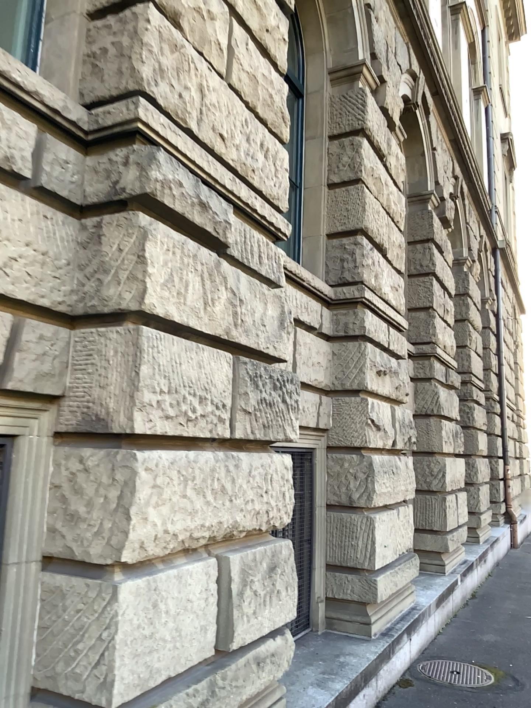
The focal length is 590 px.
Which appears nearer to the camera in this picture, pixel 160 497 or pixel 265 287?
pixel 160 497

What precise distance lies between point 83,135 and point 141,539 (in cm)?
179

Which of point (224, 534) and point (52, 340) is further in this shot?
point (224, 534)

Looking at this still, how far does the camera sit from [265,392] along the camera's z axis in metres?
3.38

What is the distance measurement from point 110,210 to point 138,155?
0.93ft

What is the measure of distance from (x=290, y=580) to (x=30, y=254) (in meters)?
2.32

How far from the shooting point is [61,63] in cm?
282

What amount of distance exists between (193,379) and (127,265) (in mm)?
603

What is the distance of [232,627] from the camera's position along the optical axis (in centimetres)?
291

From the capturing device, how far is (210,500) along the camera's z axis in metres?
2.78

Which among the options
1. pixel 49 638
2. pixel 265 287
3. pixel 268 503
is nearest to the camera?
pixel 49 638

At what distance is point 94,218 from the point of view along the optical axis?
2.60 metres

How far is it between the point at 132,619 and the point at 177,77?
248 centimetres

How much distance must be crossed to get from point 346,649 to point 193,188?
12.0ft

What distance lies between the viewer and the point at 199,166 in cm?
303

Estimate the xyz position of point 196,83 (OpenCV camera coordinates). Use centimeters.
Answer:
(-36, -138, 309)

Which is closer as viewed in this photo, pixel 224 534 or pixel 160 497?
pixel 160 497

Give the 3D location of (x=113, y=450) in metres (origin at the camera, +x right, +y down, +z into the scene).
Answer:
(-0.61, 0.42, 2.39)

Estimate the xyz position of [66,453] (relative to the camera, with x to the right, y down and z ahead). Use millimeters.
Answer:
(-818, 443, 2447)

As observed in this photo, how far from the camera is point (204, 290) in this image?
292 centimetres

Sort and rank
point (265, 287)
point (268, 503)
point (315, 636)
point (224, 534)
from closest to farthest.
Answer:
point (224, 534), point (268, 503), point (265, 287), point (315, 636)

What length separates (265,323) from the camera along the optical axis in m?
3.61

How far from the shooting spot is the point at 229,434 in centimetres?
303
